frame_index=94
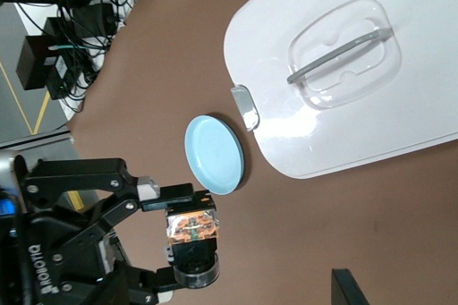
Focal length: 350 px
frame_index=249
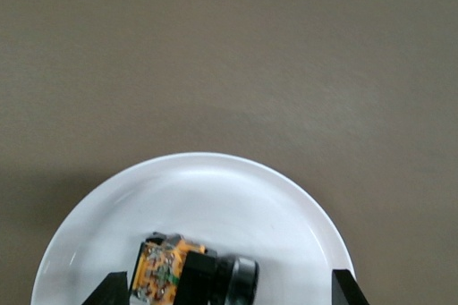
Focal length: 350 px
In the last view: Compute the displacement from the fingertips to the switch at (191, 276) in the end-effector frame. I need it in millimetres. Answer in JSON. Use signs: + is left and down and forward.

{"left_mm": 21, "down_mm": 10, "forward_mm": 21}

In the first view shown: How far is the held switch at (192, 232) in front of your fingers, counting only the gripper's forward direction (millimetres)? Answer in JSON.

{"estimate_mm": 82}

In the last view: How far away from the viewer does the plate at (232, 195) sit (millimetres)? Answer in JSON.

{"estimate_mm": 211}

